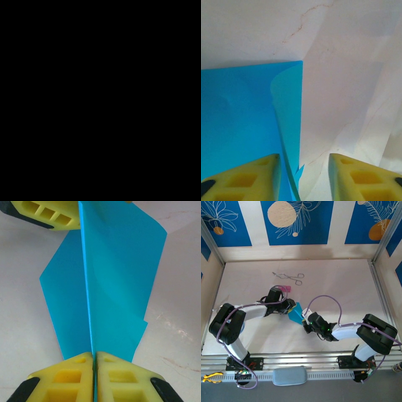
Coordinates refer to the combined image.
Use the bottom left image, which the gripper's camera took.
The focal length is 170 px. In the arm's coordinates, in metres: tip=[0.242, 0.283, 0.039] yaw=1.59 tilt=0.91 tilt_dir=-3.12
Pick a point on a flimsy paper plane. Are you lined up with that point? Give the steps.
Flimsy paper plane: at (121, 276)
Spot straight below the gripper: (95, 364)
Offset right in the image ≈ 0.022 m
Offset up in the image ≈ 0.072 m
Image right, in the arm's axes = (cos(yaw), sin(yaw)) = (cos(1.59), sin(1.59)) = (-0.019, 1.000)
Image up, in the arm's axes = (-sin(yaw), cos(yaw)) = (-1.000, -0.019)
Move = offset right * image right + offset up * image up = 0.022 * (-0.019, 1.000) + 0.072 * (-1.000, -0.019) = (-0.072, 0.021) m
Target = tip + move = (0.242, 0.283) + (-0.072, 0.021) = (0.170, 0.304) m
Length of the move = sqrt((-0.072)^2 + 0.021^2) = 0.075 m
Lined up (within 0.02 m)? 0.075 >= 0.02, so no
